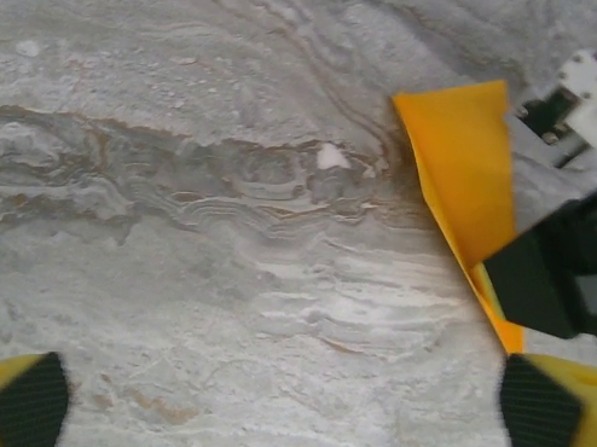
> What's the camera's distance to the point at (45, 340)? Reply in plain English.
The distance from the camera to the point at (45, 340) comes out to 0.209m.
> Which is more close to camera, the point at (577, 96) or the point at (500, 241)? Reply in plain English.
In this photo, of the point at (577, 96) and the point at (500, 241), the one closer to the camera is the point at (577, 96).
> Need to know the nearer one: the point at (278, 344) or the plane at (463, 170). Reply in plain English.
Looking at the point at (278, 344) and the plane at (463, 170), what sits nearer the lens is the point at (278, 344).
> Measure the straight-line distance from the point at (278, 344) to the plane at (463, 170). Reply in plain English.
The point at (278, 344) and the plane at (463, 170) are 0.170m apart.
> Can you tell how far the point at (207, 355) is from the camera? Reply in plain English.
The camera is separated from the point at (207, 355) by 0.234m.
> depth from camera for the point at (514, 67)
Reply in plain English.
From the viewpoint of this photo, the point at (514, 67) is 0.388m away.
